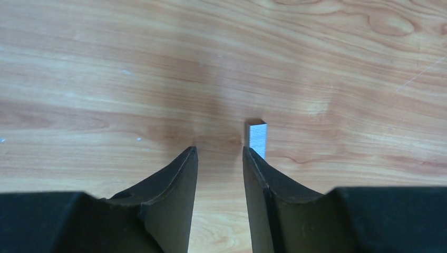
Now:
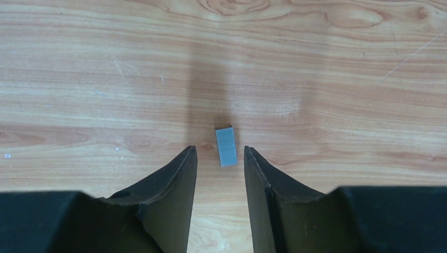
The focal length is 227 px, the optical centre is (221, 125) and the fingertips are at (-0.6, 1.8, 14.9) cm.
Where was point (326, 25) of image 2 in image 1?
[366, 28]
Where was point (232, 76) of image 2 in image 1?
[273, 70]
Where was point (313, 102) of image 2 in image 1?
[340, 104]
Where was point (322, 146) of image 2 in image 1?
[340, 147]
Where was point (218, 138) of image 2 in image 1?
[251, 134]
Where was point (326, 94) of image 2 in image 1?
[352, 97]
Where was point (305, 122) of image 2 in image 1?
[330, 123]
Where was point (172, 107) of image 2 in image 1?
[207, 97]
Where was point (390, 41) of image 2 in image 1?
[414, 52]
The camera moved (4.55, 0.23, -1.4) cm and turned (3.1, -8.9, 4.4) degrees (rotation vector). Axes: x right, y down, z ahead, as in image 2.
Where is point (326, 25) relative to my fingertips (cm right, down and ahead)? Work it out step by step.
Same point in image 1: (366, 28)
Lens distortion: small
Without the rotation = (366, 28) rotated by (-3.1, 8.9, -4.4) degrees = (408, 19)
Disparity in x = 408 - 326 = 82 px
Pixels from centre = 408 - 221 = 187 px
Depth = (focal length × move right - pixels from centre × move ahead) / disparity = (227 × 4.55 - 187 × (-1.4)) / 82 = (1032.85 - (-261.8)) / 82 = 1294.65 / 82 = 15.8 cm
Right of the camera = (x - centre x) × depth / focal length = (326 - 221) × 15.8 / 227 = 7.3 cm
Down from the camera = (y - centre y) × depth / focal length = (25 - 125) × 15.8 / 227 = -7.0 cm
Offset = (right, down, depth) - fingertips = (7.3, -7.0, 15.8) - (-0.6, 1.8, 14.9) = (7.9, -8.8, 0.9) cm
Is that point where the fingertips would close? no
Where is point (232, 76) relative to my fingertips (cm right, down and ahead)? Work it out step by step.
Same point in image 1: (273, 70)
Lens distortion: small
Without the rotation = (273, 70) rotated by (-3.1, 8.9, -4.4) degrees = (307, 75)
Disparity in x = 307 - 232 = 75 px
Pixels from centre = 307 - 221 = 86 px
Depth = (focal length × move right - pixels from centre × move ahead) / disparity = (227 × 4.55 - 86 × (-1.4)) / 75 = (1032.85 - (-120.4)) / 75 = 1153.25 / 75 = 15.4 cm
Right of the camera = (x - centre x) × depth / focal length = (232 - 221) × 15.4 / 227 = 0.7 cm
Down from the camera = (y - centre y) × depth / focal length = (76 - 125) × 15.4 / 227 = -3.3 cm
Offset = (right, down, depth) - fingertips = (0.7, -3.3, 15.4) - (-0.6, 1.8, 14.9) = (1.3, -5.1, 0.5) cm
Is that point where the fingertips would close? no
